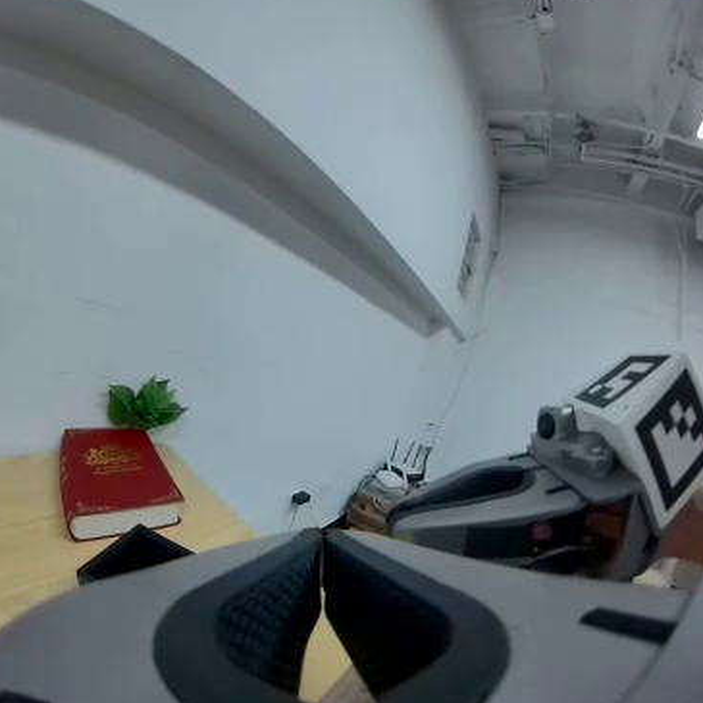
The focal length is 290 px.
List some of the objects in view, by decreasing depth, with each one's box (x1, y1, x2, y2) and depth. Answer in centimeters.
- green leafy plant: [108, 378, 189, 430], 61.3 cm
- red hardcover book: [60, 430, 183, 541], 40.8 cm

